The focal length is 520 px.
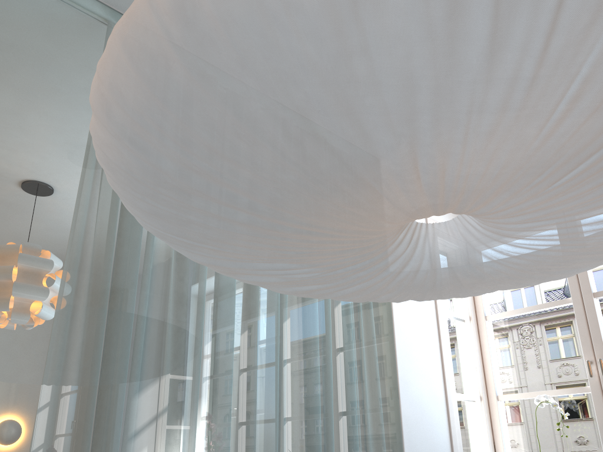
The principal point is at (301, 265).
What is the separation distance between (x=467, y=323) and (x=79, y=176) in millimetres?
20611

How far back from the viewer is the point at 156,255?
199cm

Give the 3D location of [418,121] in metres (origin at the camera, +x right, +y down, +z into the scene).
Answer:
(0.16, -0.20, 0.73)

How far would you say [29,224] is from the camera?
1.69 meters

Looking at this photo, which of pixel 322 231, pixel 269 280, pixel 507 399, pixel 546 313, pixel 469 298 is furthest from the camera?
pixel 546 313

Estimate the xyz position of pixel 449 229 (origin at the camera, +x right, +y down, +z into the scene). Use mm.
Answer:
(346, -82, 1215)

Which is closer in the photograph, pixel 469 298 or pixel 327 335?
pixel 327 335

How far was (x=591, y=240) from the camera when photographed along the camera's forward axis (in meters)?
1.11

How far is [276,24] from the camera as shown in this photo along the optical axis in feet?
2.13

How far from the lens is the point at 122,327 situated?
1813mm

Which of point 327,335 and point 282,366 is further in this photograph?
point 327,335

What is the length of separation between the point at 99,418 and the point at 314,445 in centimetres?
97

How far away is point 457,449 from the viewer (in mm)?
2990

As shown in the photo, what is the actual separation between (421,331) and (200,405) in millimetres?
1583

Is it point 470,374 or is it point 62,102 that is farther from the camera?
point 470,374

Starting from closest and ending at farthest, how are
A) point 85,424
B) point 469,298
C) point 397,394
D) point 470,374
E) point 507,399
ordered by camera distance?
point 85,424 < point 397,394 < point 507,399 < point 469,298 < point 470,374

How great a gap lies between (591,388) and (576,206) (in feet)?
8.05

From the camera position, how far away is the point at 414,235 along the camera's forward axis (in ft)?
4.01

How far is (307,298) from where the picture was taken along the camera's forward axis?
2491 mm

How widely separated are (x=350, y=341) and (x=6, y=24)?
195cm

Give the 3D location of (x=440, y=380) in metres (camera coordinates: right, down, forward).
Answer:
(0.82, 0.68, 3.08)

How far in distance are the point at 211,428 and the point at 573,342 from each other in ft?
205

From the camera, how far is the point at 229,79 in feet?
2.38
